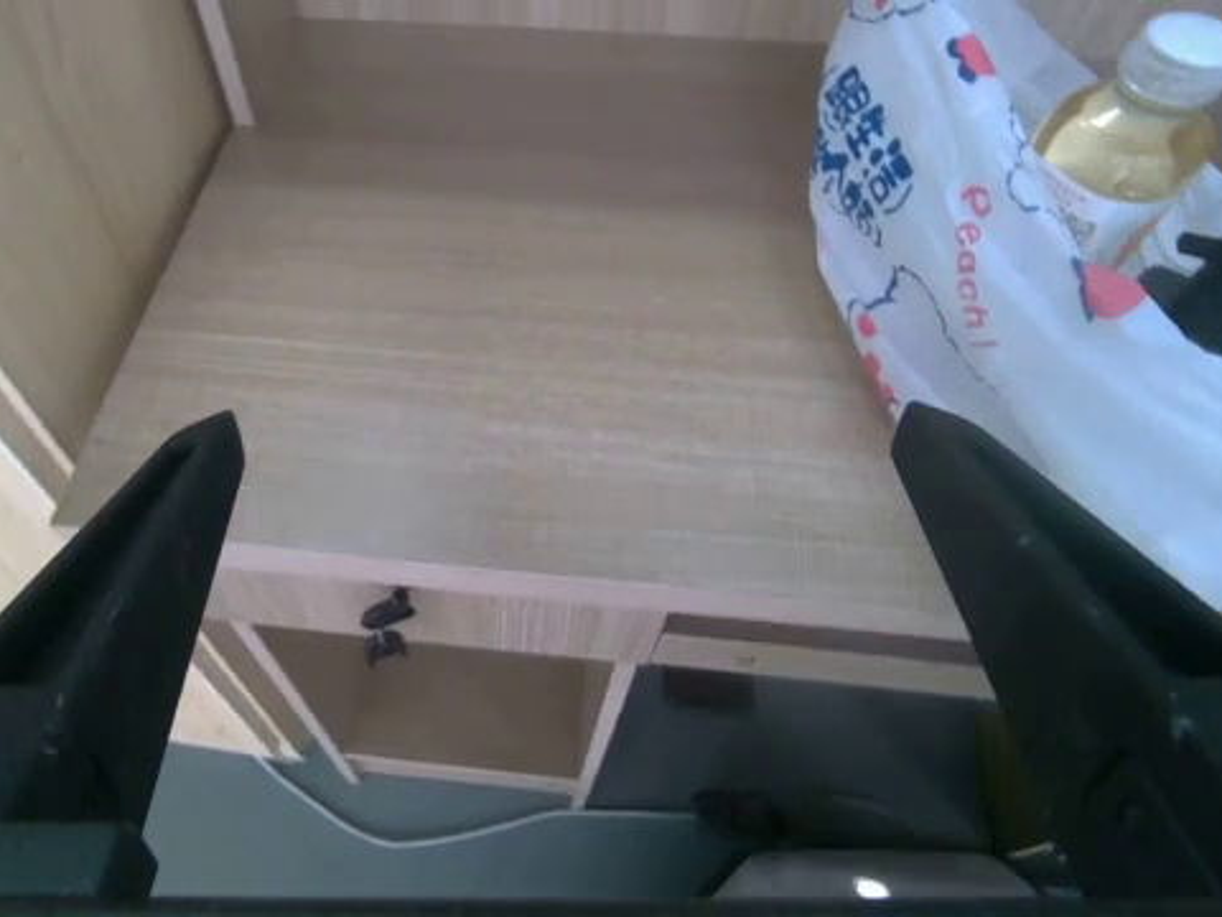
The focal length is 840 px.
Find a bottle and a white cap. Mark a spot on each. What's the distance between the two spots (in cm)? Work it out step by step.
Bottle: pixel (1129, 136), depth ≈ 34.5 cm
White cap: pixel (1185, 54), depth ≈ 32.5 cm
Gap in the image plane ≈ 2.4 cm
Depth gap = 34.5 − 32.5 = 2.0 cm
Distance = √(gap in the image plane² + depth gap²) = √(2.4² + 2.0²) = 3.1 cm
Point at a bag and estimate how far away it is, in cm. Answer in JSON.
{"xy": [1014, 334], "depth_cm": 33.2}
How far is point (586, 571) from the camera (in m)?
0.372
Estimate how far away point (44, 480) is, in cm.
43.1
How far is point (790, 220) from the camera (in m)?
0.500
